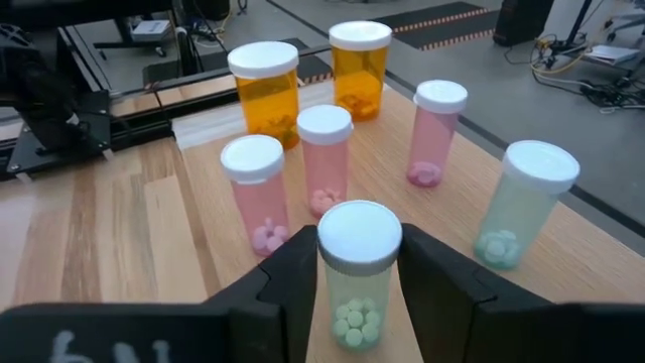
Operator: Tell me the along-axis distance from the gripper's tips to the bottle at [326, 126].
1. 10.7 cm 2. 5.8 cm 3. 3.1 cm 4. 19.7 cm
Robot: 2.
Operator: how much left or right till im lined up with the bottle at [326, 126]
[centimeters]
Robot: Left 1.1 cm
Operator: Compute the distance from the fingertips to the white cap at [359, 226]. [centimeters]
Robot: 0.9 cm
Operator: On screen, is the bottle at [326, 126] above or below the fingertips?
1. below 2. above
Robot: 2.
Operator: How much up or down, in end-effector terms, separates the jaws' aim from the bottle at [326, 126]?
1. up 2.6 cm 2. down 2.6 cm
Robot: 1.
